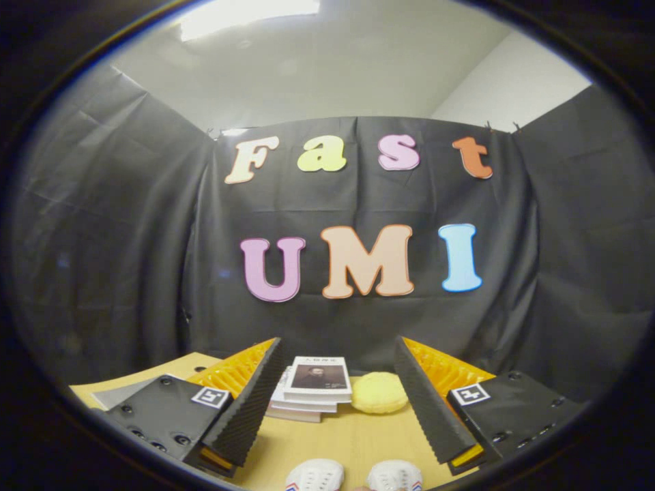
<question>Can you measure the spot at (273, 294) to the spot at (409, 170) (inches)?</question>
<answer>Around 35.0 in.</answer>
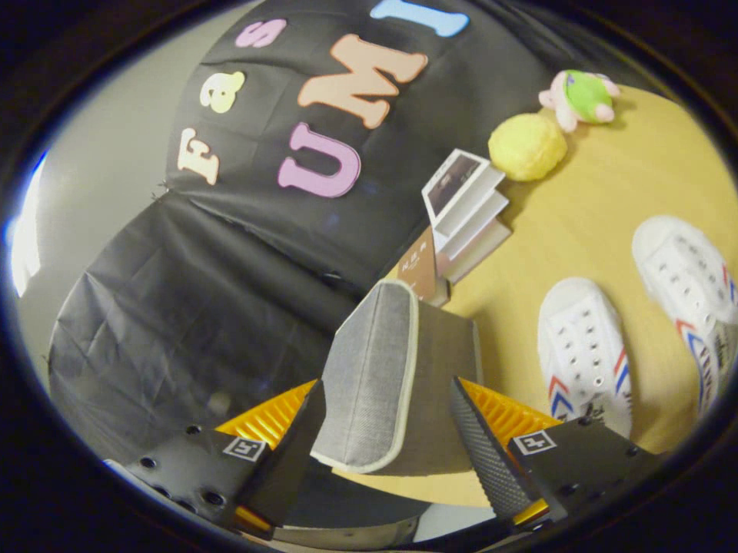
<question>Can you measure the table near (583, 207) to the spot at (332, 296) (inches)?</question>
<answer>Around 39.5 in.</answer>
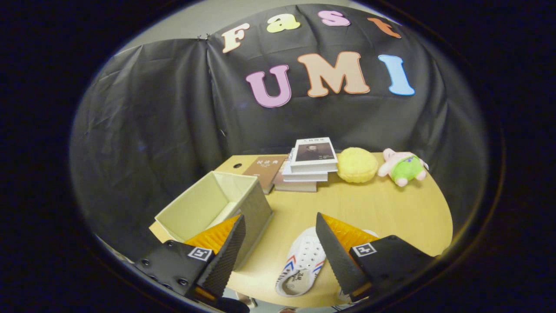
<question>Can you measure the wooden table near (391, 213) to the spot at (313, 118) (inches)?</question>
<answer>Around 28.5 in.</answer>
